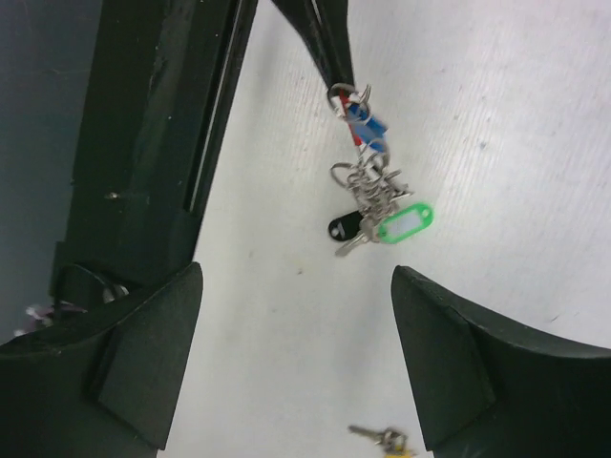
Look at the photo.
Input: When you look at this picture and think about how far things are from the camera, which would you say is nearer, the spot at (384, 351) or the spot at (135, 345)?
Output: spot at (135, 345)
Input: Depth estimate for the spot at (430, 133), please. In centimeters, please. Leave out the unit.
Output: 31.3
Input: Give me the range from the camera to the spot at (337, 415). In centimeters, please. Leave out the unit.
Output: 35.6
